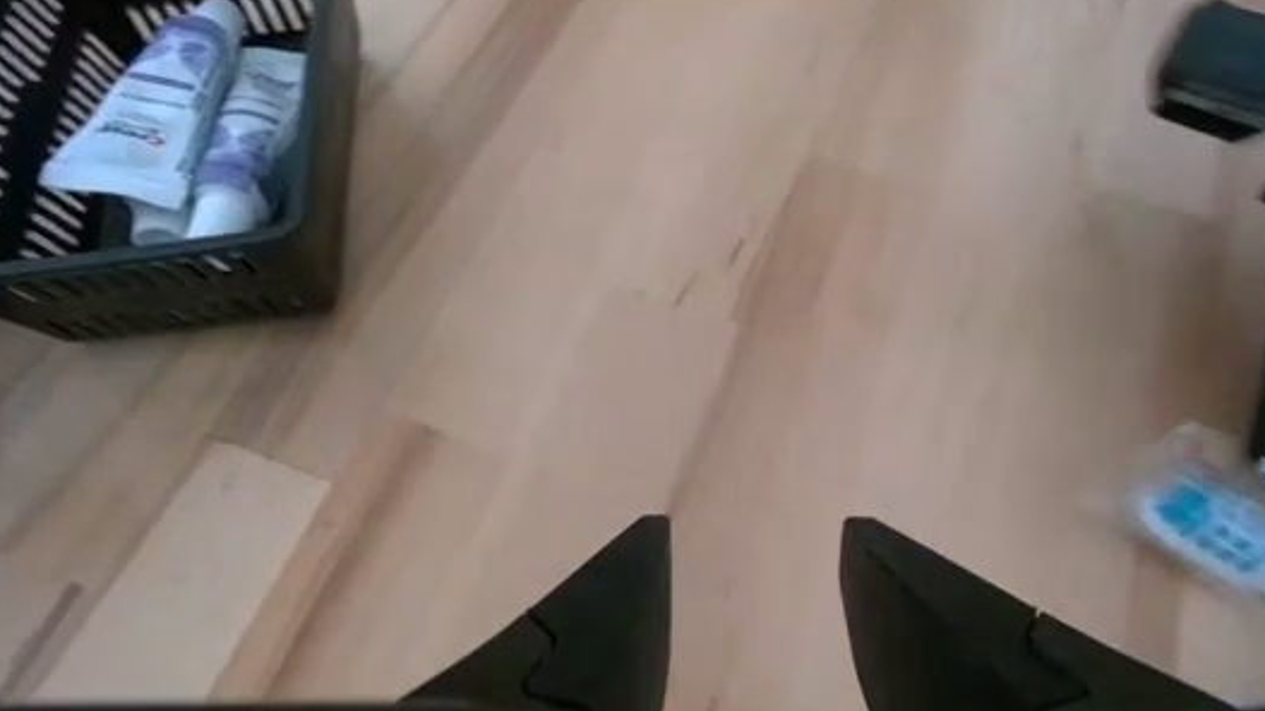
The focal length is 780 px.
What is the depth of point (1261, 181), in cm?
26.4
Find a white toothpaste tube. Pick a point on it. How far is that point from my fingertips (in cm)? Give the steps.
Where the fingertips would meet: at (762, 559), depth ≈ 11.0 cm
White toothpaste tube: at (133, 152), depth ≈ 23.7 cm
Forward = object depth − fingertip depth = 23.7 − 11.0 = 12.7 cm
Right of the fingertips ≈ -18.2 cm
Down from the fingertips ≈ -10.2 cm
Total distance = √(forward² + right² + down²) = √(12.7² + (-18.2)² + (-10.2)²) = 24.4 cm
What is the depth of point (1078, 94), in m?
0.28
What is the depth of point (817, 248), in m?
0.26
